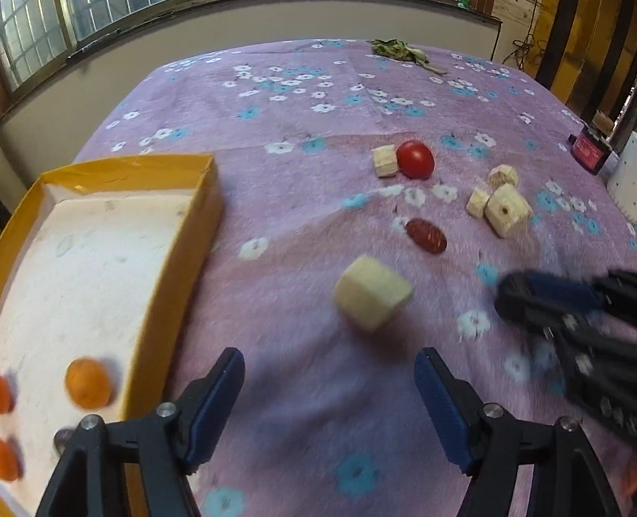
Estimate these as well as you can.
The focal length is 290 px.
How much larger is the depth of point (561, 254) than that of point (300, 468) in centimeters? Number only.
7
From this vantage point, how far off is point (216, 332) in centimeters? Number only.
15
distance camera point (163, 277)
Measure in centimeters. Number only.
13
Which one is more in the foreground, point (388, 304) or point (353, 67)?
point (388, 304)
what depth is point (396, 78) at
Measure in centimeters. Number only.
35
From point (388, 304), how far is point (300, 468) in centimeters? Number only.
9
